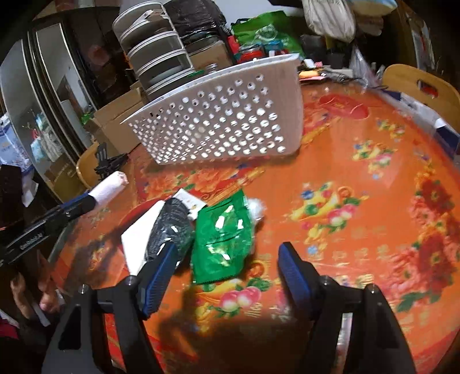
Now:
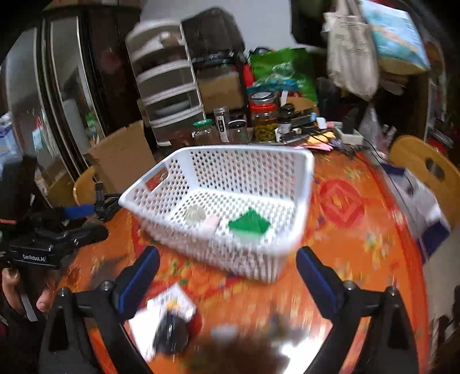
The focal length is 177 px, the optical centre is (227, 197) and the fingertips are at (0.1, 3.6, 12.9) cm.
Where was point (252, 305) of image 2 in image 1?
[275, 181]
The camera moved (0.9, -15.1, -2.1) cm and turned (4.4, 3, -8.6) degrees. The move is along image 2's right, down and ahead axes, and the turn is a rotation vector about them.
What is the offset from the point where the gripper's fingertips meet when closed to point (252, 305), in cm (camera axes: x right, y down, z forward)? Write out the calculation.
In image 1: (275, 181)
Lens distortion: too large to triangulate
Depth by eye: about 22.2 cm
Right of the camera: about 3.6 cm
Down from the camera: about 15.7 cm
From the fingertips = (right, down, depth) - fingertips = (3.6, 15.7, 22.2) - (0.1, 3.6, 12.9) = (3.5, 12.1, 9.3) cm
Would closing now pinch that exact spot? no
